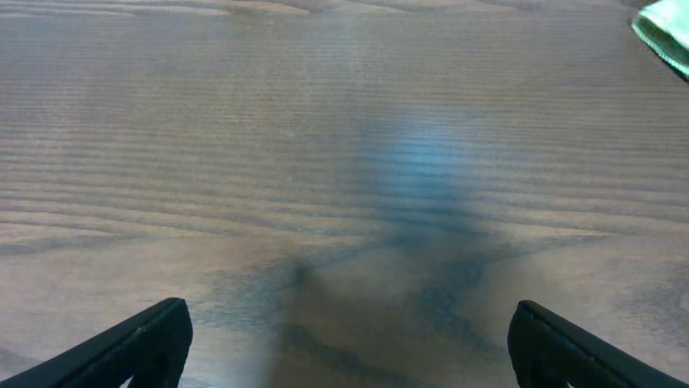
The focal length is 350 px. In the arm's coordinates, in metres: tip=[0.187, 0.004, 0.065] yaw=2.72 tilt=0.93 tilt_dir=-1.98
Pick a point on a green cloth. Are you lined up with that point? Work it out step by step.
Green cloth: pixel (661, 22)
Going straight down, the gripper lands at: (347, 342)
Gap right in the picture ≈ 0.218 m
Gap up in the picture ≈ 0.205 m
Picture right, in the arm's axes = (cos(yaw), sin(yaw)) = (cos(2.72), sin(2.72)) = (-0.912, 0.409)
Picture up, in the arm's axes = (-sin(yaw), cos(yaw)) = (-0.409, -0.912)
Move = gap right × picture right + gap up × picture up = 0.218 × (-0.912, 0.409) + 0.205 × (-0.409, -0.912) = (-0.283, -0.098) m
New position = tip + move = (0.187, 0.004) + (-0.283, -0.098) = (-0.096, -0.094) m
Distance to move = √((-0.283)² + (-0.098)²) = 0.299 m
Lined up (within 0.02 m)? 0.299 ≥ 0.02, so no
